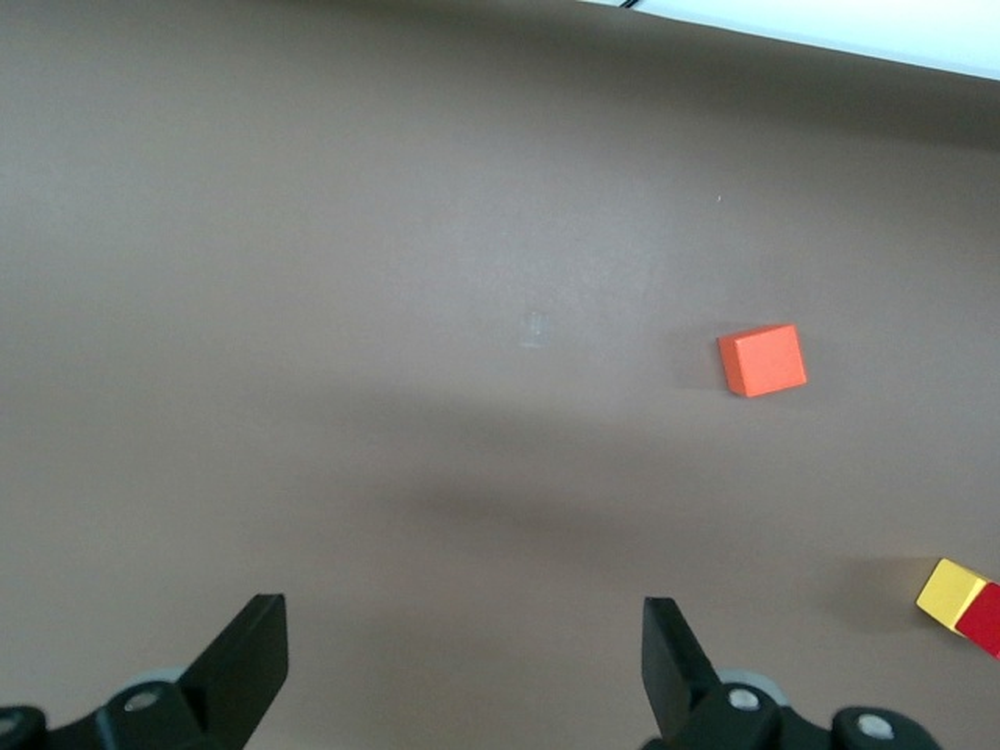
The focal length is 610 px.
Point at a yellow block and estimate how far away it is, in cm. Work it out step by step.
Pixel: (953, 585)
Endpoints: (934, 617), (966, 569)
Size in the image = √((966 - 934)² + (617 - 569)²) = 58 px
Real size ≈ 5.0 cm
Distance = focal length × real size / size in the image = 610 × 5.0 / 58 = 52.6 cm
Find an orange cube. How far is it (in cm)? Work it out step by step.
Pixel: (761, 358)
Endpoints: (756, 328), (769, 392)
Size in the image = √((769 - 756)² + (392 - 328)²) = 65 px
Real size ≈ 5.3 cm
Distance = focal length × real size / size in the image = 610 × 5.3 / 65 = 49.7 cm
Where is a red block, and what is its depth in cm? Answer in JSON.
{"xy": [971, 625], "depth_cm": 49.6}
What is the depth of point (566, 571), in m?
0.558
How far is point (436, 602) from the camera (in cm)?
56.8
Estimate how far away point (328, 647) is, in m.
0.579
